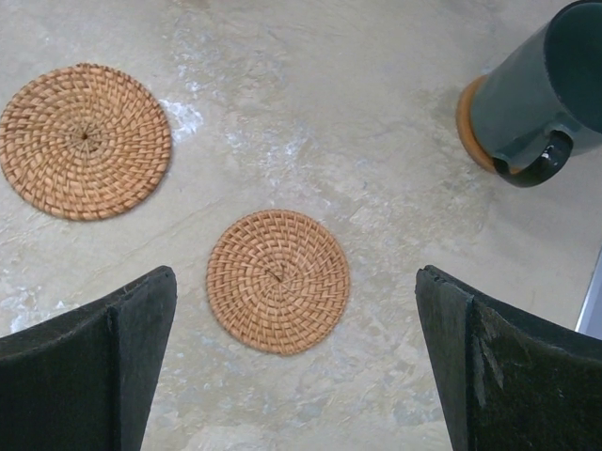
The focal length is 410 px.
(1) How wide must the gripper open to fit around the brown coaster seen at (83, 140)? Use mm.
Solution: 107 mm
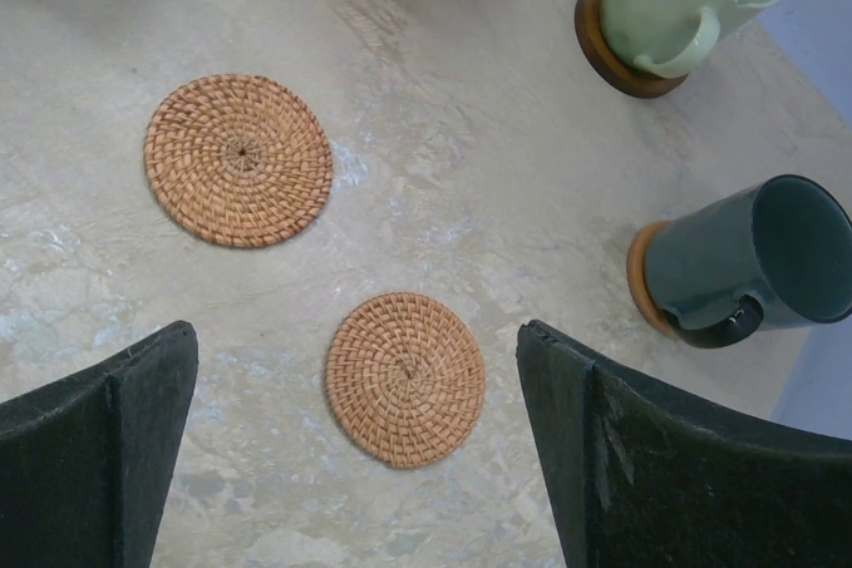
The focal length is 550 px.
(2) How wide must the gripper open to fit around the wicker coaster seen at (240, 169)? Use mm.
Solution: 106 mm
